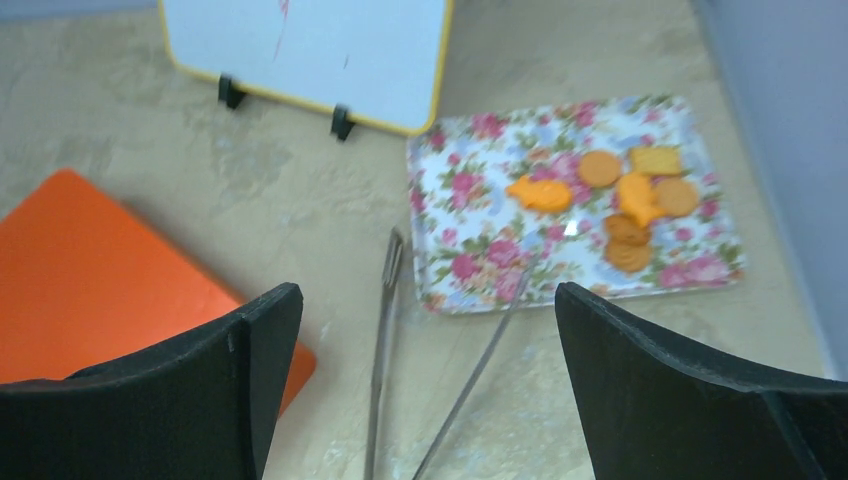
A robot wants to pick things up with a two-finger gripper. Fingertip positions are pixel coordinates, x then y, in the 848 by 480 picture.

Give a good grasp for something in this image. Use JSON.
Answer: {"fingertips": [[525, 222], [548, 176]]}

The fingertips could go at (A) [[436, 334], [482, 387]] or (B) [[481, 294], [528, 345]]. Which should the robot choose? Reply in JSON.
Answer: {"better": "B", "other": "misses"}

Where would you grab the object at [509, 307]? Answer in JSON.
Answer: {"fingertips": [[488, 310], [518, 333]]}

